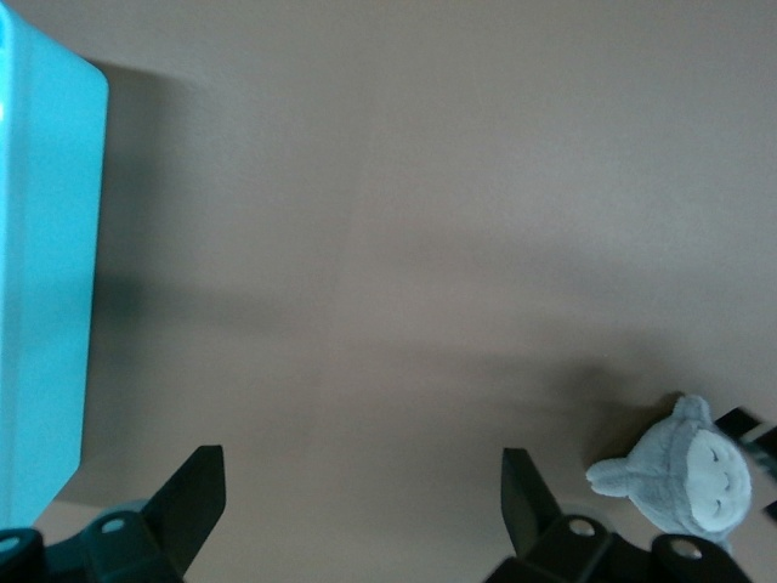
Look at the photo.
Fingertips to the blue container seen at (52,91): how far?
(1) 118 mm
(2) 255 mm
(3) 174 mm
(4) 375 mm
(2)
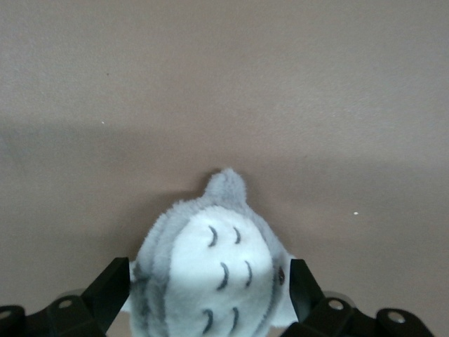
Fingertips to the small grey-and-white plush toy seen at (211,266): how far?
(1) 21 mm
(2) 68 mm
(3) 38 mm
(3)
